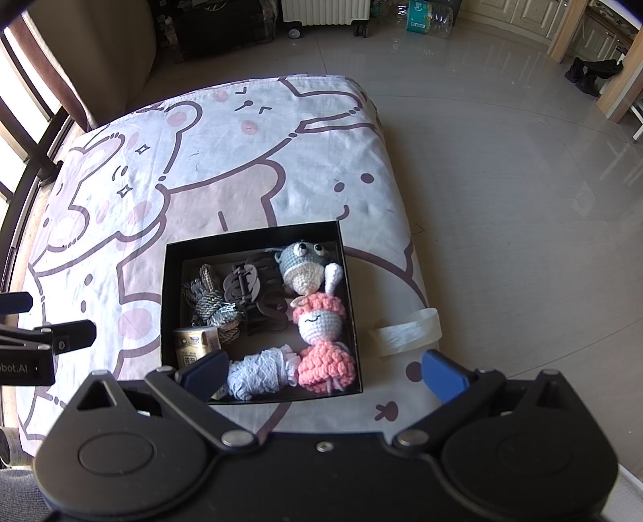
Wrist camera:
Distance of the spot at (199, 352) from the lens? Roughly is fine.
0.27 m

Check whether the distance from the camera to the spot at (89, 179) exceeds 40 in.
no

